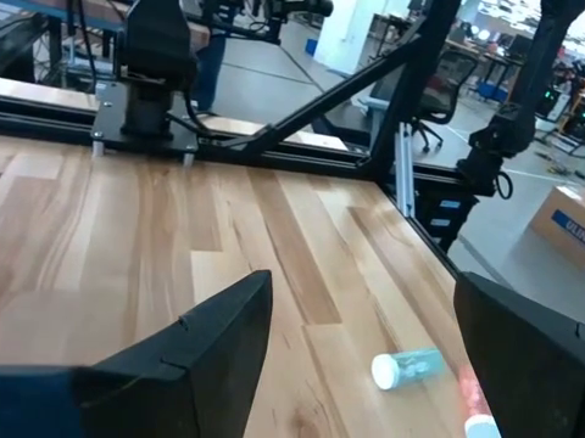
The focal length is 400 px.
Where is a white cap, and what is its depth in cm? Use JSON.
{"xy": [385, 371], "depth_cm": 32.3}
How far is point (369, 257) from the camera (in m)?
0.491
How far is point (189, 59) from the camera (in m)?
0.493
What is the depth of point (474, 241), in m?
2.784
